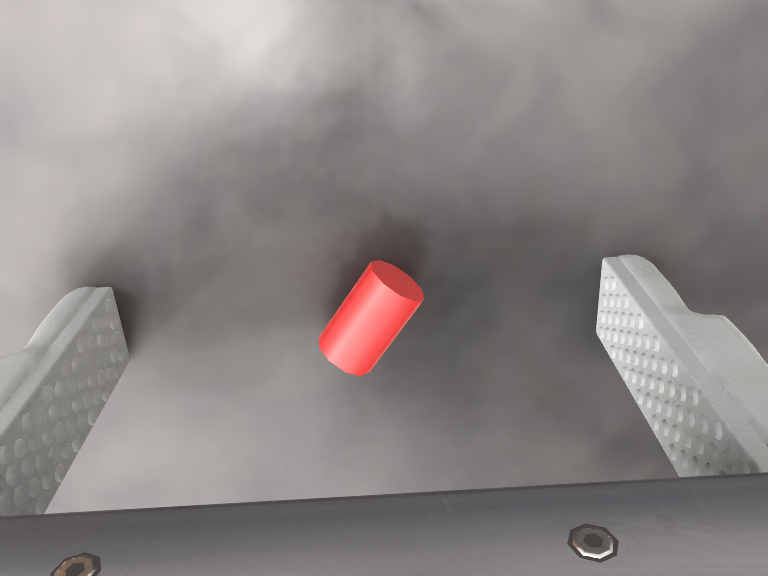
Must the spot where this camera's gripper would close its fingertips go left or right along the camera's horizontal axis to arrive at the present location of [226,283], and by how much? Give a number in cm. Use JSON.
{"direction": "left", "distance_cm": 3.0}

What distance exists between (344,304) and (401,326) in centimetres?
1.3

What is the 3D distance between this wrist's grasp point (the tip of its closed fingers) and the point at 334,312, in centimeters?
0.6

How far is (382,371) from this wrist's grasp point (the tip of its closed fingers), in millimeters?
18

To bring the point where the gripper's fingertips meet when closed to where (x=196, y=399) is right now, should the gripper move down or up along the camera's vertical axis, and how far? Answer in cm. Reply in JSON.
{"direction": "down", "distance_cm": 2.2}

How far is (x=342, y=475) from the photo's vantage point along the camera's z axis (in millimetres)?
186

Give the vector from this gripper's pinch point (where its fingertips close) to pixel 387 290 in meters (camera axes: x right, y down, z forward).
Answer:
(0.006, -0.004, -0.017)

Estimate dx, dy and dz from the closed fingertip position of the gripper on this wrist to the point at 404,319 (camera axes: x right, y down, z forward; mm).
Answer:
(10, 2, -12)

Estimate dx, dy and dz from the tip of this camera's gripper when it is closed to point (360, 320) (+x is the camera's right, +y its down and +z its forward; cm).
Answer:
(0.1, 0.2, -1.4)

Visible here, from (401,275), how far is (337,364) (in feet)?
0.079

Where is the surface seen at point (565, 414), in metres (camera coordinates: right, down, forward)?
(0.046, 0.032, 0.178)

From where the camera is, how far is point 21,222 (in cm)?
15.3

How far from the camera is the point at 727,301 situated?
0.541ft

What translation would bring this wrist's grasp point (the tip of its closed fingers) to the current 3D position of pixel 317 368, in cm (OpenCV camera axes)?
(-1.0, 1.4, 0.7)

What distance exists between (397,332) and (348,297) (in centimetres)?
1.3

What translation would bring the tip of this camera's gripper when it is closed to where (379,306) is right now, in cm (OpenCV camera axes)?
(0.5, -0.1, -1.5)

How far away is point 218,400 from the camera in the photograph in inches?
6.86

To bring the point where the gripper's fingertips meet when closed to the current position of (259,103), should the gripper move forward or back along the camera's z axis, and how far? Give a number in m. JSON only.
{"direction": "back", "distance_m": 0.021}

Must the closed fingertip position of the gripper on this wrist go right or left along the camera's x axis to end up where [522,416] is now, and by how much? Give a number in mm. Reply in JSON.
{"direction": "right", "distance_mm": 41}

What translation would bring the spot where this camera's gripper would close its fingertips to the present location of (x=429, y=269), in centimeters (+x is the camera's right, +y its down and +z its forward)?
(1.6, -0.9, -0.4)
